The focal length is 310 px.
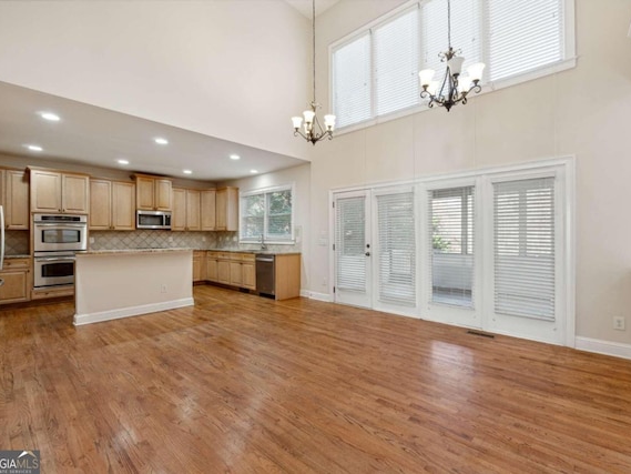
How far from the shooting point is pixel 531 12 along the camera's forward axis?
3.69 m

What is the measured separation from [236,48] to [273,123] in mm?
1263

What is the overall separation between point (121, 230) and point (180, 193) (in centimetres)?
157

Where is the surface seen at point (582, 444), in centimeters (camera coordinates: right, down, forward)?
(161, 124, 182)

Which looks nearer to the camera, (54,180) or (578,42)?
(578,42)

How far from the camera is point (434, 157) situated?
448 centimetres

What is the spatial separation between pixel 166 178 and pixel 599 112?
8004 millimetres

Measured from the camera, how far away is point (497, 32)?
3.99 metres

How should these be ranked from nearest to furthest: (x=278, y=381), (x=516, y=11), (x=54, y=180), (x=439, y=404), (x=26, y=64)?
(x=439, y=404) < (x=278, y=381) < (x=26, y=64) < (x=516, y=11) < (x=54, y=180)

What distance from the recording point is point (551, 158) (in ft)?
11.4

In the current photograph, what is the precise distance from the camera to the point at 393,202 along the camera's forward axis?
4990mm

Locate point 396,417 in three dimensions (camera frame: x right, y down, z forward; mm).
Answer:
(559, 1244, 2118)

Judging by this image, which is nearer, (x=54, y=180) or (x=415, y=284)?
(x=415, y=284)

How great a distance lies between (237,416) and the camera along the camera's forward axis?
7.14ft

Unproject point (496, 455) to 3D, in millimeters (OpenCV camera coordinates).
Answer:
(1036, 1250, 1745)

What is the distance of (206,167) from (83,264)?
309 centimetres

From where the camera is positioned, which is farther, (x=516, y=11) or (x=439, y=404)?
(x=516, y=11)

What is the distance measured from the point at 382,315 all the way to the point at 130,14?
5.28 m

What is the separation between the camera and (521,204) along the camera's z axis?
3.70 meters

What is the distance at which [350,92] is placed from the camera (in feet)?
18.9

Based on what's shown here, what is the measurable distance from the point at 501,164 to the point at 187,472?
4.30 meters

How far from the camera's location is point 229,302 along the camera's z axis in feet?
19.5

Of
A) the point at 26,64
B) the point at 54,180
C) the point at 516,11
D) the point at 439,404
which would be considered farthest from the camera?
the point at 54,180
